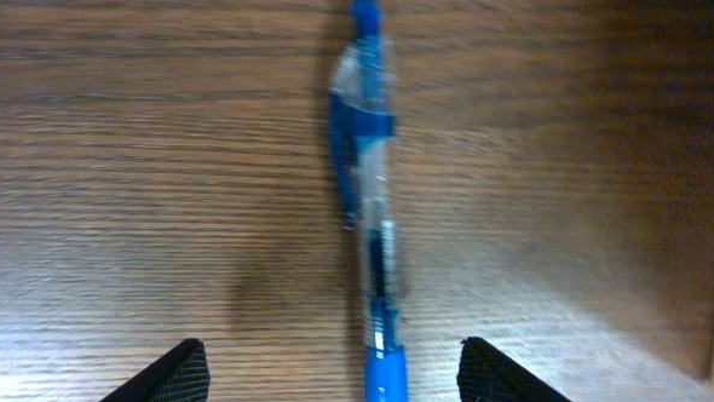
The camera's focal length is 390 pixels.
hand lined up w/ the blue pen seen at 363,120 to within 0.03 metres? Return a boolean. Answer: False
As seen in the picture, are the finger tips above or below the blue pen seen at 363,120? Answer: Below.
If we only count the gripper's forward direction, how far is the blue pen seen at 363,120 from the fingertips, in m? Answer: 0.027 metres.
